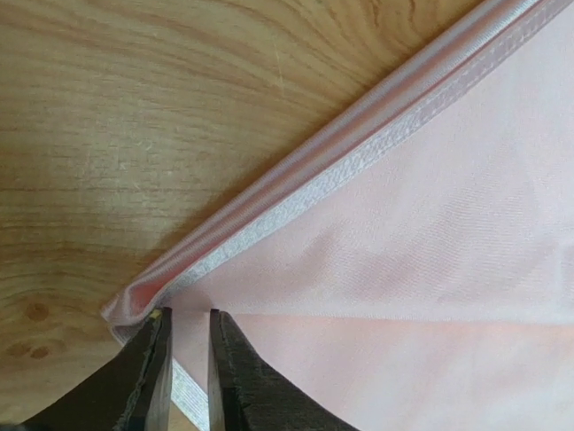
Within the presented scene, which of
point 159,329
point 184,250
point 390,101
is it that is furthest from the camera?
point 390,101

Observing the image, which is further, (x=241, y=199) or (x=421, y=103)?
(x=421, y=103)

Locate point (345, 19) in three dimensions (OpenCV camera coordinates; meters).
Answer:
(0.014, -0.051, 0.157)

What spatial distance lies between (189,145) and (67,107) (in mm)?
31

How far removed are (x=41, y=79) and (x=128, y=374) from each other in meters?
0.068

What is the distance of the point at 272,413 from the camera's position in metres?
0.083

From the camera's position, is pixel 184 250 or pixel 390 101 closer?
pixel 184 250

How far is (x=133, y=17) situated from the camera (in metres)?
0.128

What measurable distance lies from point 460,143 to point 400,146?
0.023m

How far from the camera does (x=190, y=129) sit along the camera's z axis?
142 mm

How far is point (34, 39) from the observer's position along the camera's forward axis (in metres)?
0.118

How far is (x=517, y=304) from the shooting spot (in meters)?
0.230

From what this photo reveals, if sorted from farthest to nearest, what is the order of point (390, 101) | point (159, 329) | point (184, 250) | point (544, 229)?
1. point (544, 229)
2. point (390, 101)
3. point (184, 250)
4. point (159, 329)

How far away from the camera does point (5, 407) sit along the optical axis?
13.4cm

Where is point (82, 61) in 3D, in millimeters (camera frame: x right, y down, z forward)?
(-45, -34, 124)

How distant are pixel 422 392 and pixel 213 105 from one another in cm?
13.7

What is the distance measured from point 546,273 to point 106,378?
0.617 ft

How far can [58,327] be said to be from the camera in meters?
0.137

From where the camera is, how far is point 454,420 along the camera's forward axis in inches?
9.18

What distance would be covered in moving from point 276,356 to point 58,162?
90 mm

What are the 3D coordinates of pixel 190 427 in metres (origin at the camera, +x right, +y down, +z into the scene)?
(-0.029, 0.063, 0.167)

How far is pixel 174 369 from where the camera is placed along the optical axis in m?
0.158
